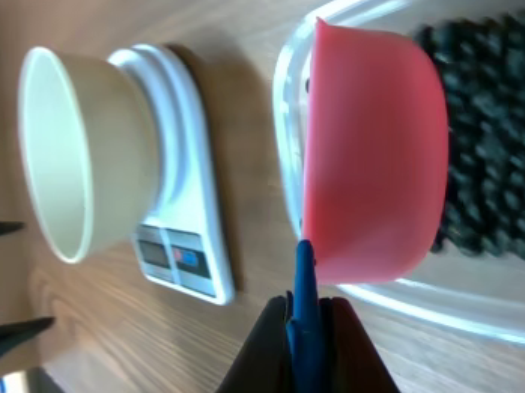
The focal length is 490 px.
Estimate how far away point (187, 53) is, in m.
0.403
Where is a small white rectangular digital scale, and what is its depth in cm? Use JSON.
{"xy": [176, 238], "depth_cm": 41.5}
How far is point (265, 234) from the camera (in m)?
0.356
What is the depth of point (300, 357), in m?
0.072
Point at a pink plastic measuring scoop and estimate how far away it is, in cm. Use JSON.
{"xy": [378, 134], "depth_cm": 12.2}
